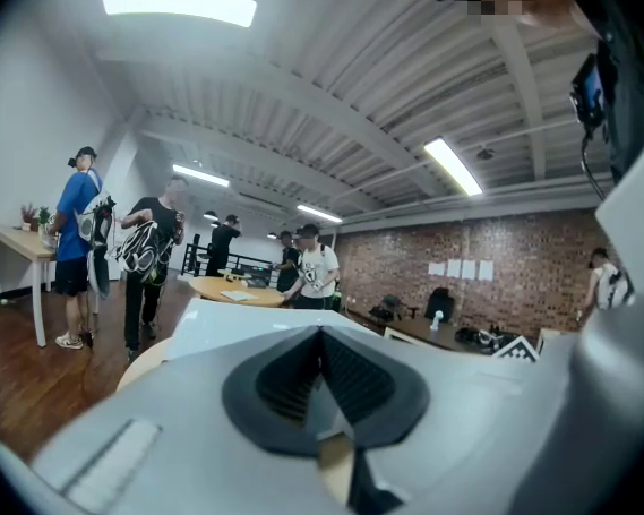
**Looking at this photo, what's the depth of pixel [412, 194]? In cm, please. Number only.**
314.0

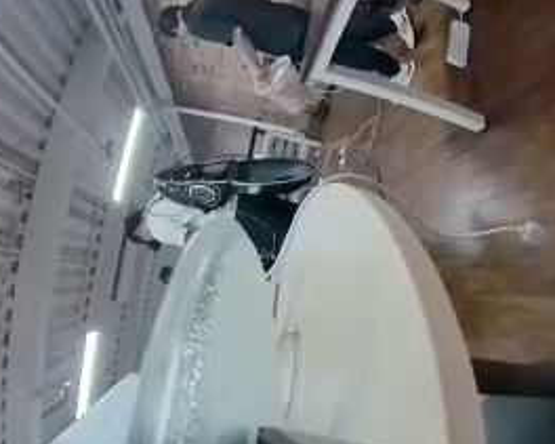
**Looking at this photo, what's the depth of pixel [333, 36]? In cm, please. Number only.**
85.7

